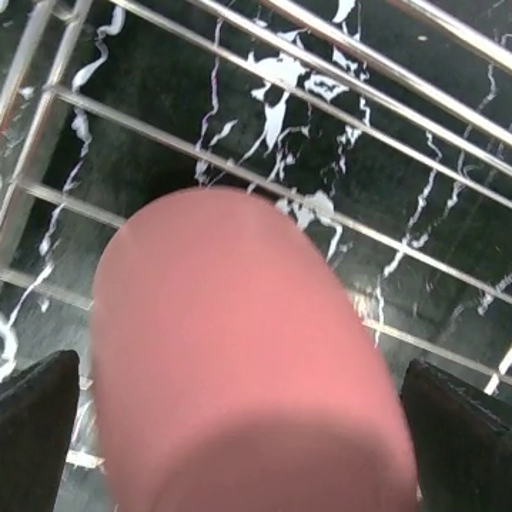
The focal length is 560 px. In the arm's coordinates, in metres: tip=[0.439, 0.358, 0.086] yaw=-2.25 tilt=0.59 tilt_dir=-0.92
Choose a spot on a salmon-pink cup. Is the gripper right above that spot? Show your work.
Salmon-pink cup: pixel (257, 451)
Where the gripper would land: (235, 369)
Error right in the image ≈ -0.005 m (measured parallel to the ground, though from here the point appears right of the landing spot)
Error up in the image ≈ 0.013 m (measured parallel to the ground, though from here the point appears below the landing spot)
Image right, in the arm's axes = (cos(yaw), sin(yaw)) = (cos(-2.25), sin(-2.25)) = (-0.628, -0.778)
Image up, in the arm's axes = (-sin(yaw), cos(yaw)) = (0.778, -0.628)
Move = error right × image right + error up × image up = -0.005 × (-0.628, -0.778) + 0.013 × (0.778, -0.628) = (0.013, -0.004) m
New position = tip + move = (0.439, 0.358) + (0.013, -0.004) = (0.452, 0.354) m
Length of the move = √(0.013² + (-0.004)²) = 0.014 m
Lined up (within 0.02 m)? 0.014 < 0.02, so yes
